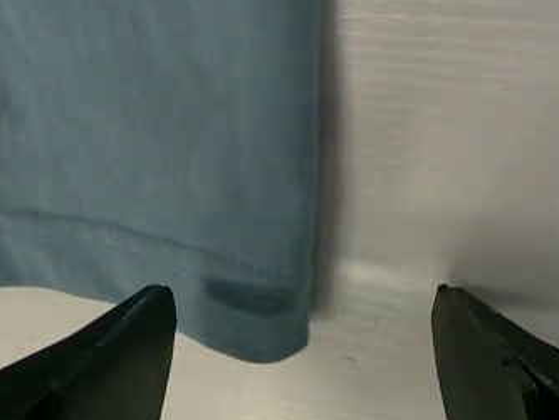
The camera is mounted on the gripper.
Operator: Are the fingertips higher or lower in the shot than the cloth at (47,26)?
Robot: The fingertips are lower in the shot.
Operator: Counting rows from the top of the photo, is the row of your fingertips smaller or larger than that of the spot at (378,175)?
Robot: The row number is larger for the fingertips.
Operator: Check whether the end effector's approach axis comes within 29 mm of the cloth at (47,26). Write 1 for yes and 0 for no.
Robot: 0
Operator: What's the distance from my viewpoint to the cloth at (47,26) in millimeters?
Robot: The depth is 162 mm.
